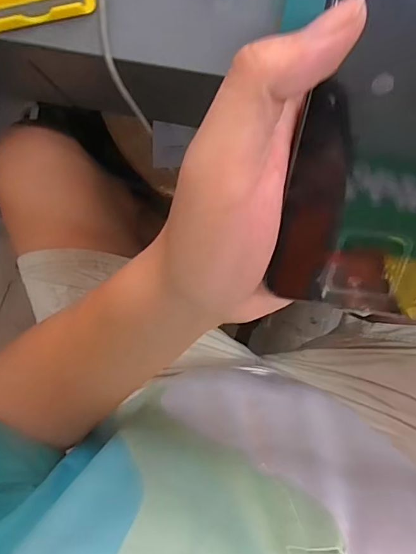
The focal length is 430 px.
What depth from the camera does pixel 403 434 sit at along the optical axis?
0.490 meters

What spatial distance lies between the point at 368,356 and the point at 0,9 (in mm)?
478

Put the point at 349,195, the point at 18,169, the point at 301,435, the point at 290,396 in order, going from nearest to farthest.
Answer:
the point at 349,195 < the point at 301,435 < the point at 290,396 < the point at 18,169

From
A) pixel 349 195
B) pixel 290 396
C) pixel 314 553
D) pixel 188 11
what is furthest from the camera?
pixel 290 396

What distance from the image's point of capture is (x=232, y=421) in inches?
13.46

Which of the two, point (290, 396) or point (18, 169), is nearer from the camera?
point (290, 396)

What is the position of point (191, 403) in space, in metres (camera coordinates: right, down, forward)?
(-0.015, 0.105, 0.362)

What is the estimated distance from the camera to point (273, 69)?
0.429 ft

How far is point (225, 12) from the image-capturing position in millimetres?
264

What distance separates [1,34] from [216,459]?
12.07 inches

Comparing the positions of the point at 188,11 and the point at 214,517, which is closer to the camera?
the point at 214,517

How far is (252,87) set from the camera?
0.440ft

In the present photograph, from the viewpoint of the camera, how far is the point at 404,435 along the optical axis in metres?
0.490

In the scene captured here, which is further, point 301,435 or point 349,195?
point 301,435

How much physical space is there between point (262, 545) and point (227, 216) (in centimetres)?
17.7

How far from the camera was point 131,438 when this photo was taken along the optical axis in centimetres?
29.8

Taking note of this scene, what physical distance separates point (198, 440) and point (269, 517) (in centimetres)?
7.6

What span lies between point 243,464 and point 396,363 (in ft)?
0.895

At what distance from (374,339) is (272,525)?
336 millimetres

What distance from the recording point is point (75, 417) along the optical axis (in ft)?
0.919

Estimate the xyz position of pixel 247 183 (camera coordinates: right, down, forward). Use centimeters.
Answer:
(1.3, -3.2, 14.9)

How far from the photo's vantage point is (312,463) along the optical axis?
0.307 metres

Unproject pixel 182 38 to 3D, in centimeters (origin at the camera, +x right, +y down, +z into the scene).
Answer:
(-1.6, -14.7, 26.7)
